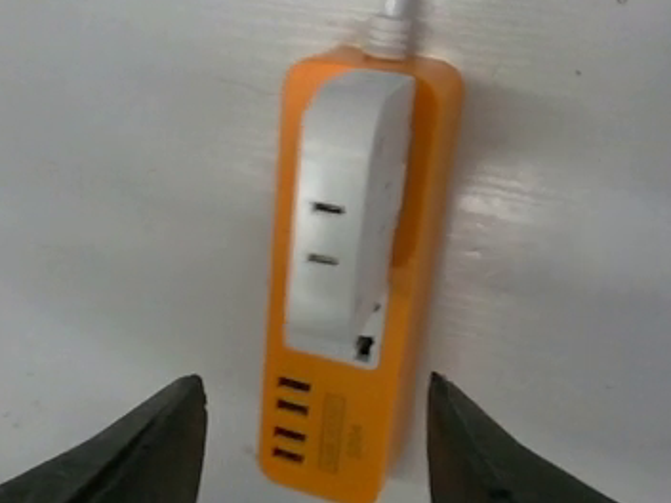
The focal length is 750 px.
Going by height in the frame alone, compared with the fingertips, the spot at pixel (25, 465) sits lower.
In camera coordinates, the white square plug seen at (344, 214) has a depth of 171 millimeters.
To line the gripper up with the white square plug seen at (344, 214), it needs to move 6 millimeters to the right.
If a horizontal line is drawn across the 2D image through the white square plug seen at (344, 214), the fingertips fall below it.
